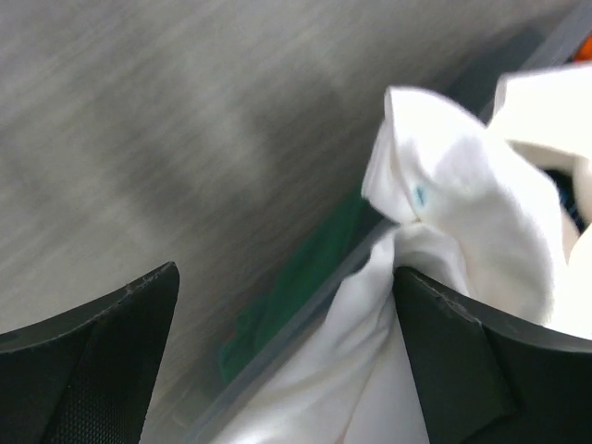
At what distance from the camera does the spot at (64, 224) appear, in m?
Approximately 0.177 meters.
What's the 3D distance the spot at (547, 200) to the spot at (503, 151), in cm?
Approximately 2.0 centimeters.
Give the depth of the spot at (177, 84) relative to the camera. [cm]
Approximately 17.2 centimeters.
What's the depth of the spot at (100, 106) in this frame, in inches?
Approximately 6.5 inches.
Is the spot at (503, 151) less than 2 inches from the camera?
No.
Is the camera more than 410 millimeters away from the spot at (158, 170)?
No.
